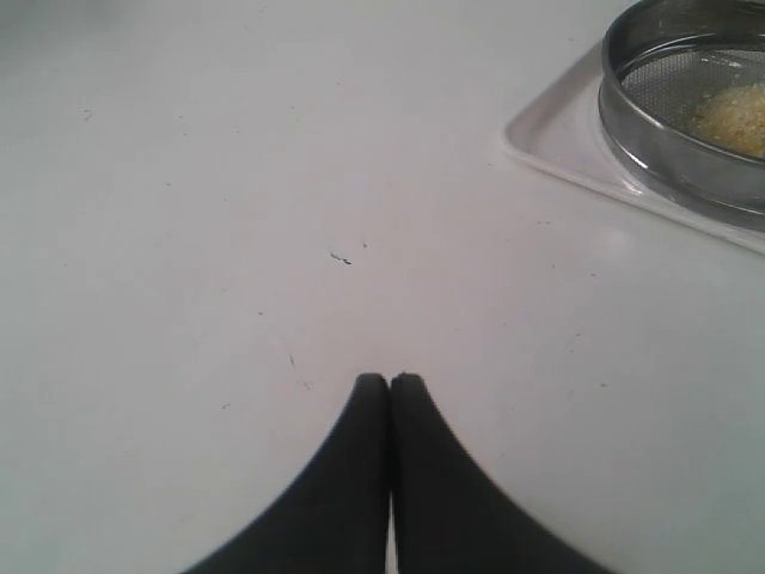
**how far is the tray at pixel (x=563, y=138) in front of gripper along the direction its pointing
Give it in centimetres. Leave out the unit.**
29.0

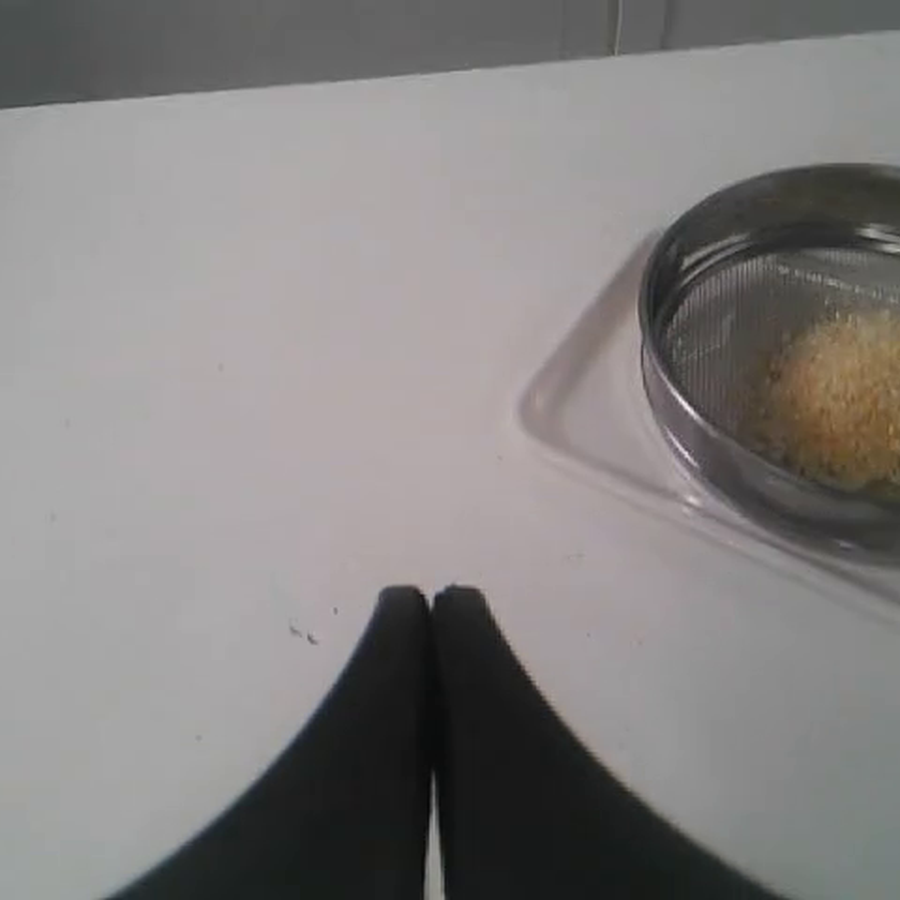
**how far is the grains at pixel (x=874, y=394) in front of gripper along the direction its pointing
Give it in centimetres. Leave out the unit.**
28.1

